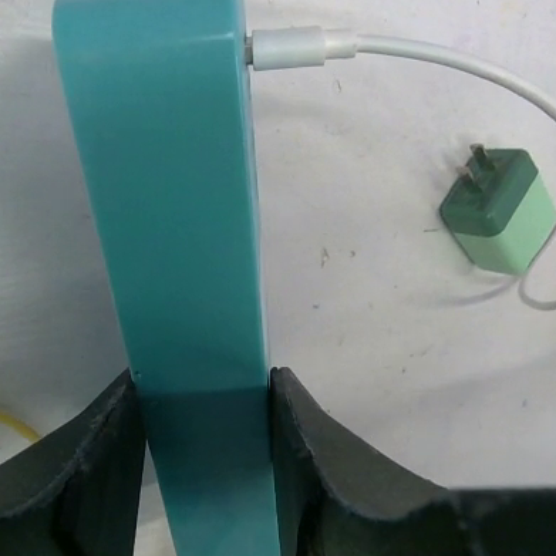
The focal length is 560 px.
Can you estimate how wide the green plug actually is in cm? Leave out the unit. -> 5.0
